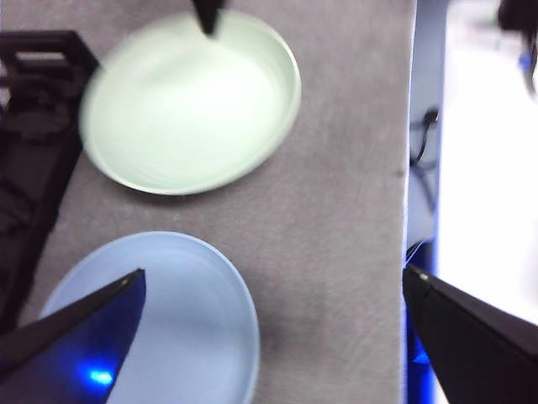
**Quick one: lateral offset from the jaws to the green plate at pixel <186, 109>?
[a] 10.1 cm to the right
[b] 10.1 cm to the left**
b

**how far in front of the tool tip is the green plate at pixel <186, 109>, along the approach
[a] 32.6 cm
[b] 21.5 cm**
a

